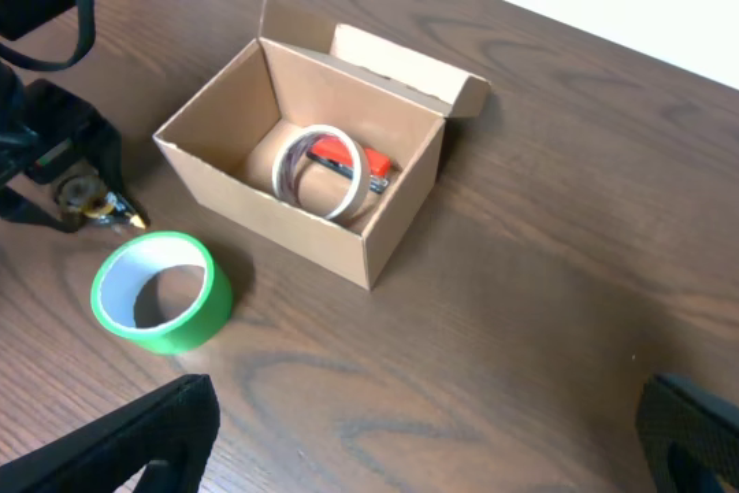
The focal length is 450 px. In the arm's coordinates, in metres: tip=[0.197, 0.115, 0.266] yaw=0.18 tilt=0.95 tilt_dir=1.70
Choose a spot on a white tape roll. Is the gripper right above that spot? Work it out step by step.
White tape roll: at (299, 144)
Where the gripper would land: (402, 471)
Offset right in the image ~ -0.107 m
Offset up in the image ~ 0.274 m
Image right, in the arm's axes = (cos(yaw), sin(yaw)) = (cos(0.18), sin(0.18)) = (0.984, 0.179)
Image up, in the arm's axes = (-sin(yaw), cos(yaw)) = (-0.179, 0.984)
Move = offset right * image right + offset up * image up = -0.107 * (0.984, 0.179) + 0.274 * (-0.179, 0.984) = (-0.154, 0.250) m
Target = tip + move = (0.197, 0.115) + (-0.154, 0.250) = (0.043, 0.365) m
Length of the move = sqrt((-0.154)**2 + 0.250**2) = 0.294 m
Lined up (within 0.02 m)? 0.294 >= 0.02, so no
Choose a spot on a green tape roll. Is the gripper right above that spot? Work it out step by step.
Green tape roll: at (162, 251)
Where the gripper would land: (402, 471)
Offset right in the image ~ -0.207 m
Offset up in the image ~ 0.162 m
Image right, in the arm's axes = (cos(yaw), sin(yaw)) = (cos(0.18), sin(0.18)) = (0.984, 0.179)
Image up, in the arm's axes = (-sin(yaw), cos(yaw)) = (-0.179, 0.984)
Move = offset right * image right + offset up * image up = -0.207 * (0.984, 0.179) + 0.162 * (-0.179, 0.984) = (-0.233, 0.122) m
Target = tip + move = (0.197, 0.115) + (-0.233, 0.122) = (-0.036, 0.237) m
Length of the move = sqrt((-0.233)**2 + 0.122**2) = 0.263 m
Lined up (within 0.02 m)? 0.263 >= 0.02, so no
